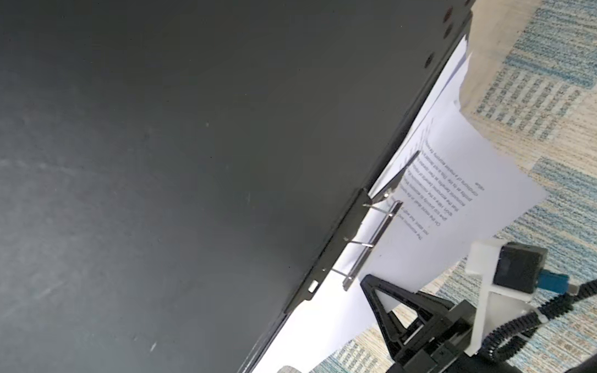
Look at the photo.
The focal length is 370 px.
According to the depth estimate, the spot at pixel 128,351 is 9.8 centimeters from the camera.
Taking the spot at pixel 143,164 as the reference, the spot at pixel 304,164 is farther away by 7.5 centimeters.
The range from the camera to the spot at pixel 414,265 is 41.1 centimeters.
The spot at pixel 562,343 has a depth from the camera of 64.2 centimeters.
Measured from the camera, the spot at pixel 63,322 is 6.9 centimeters away.
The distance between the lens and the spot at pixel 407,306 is 42.5 centimeters.
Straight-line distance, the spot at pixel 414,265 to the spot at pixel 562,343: 37.6 centimeters.
